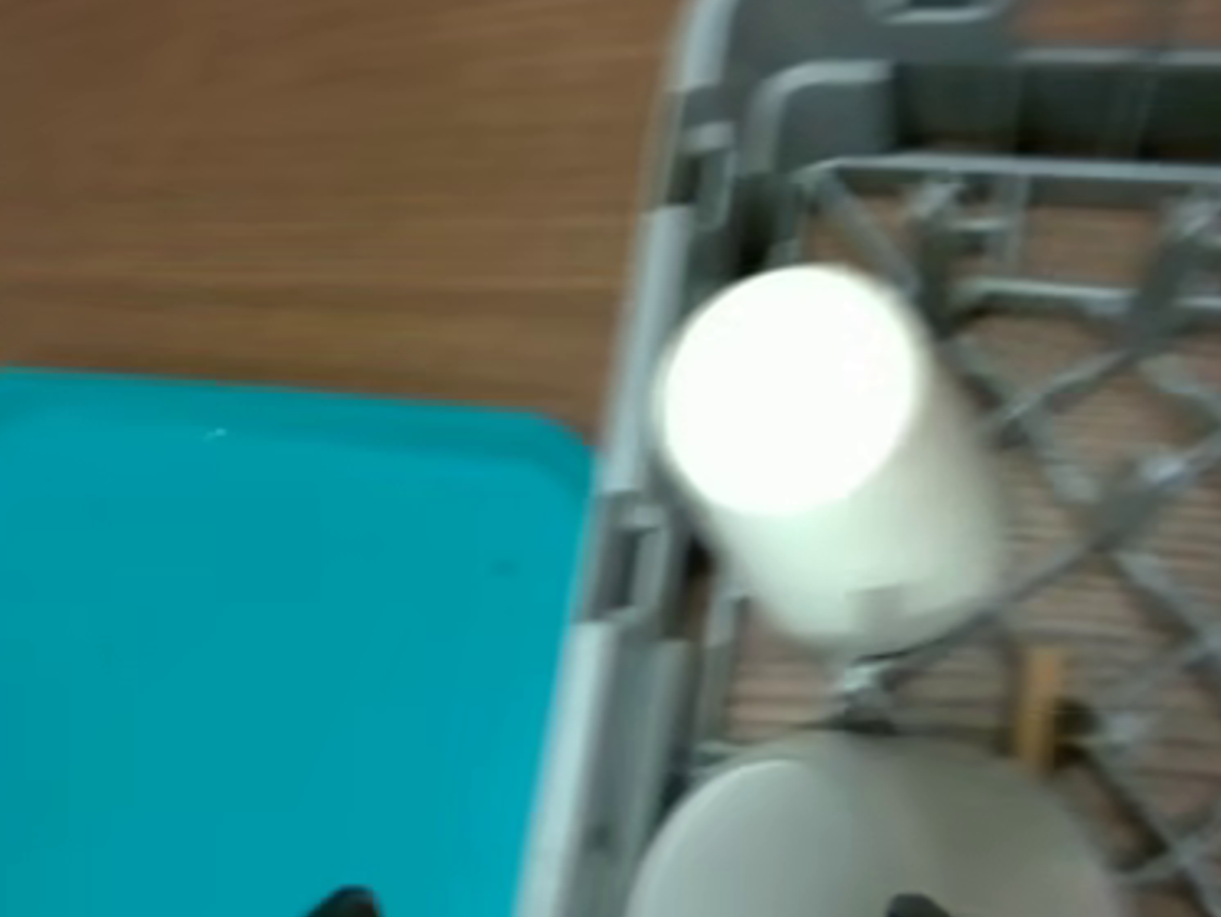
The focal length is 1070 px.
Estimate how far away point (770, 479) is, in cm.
22.0
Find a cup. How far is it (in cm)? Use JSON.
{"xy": [816, 433], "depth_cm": 21.5}
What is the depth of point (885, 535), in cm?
22.3
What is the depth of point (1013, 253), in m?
0.303
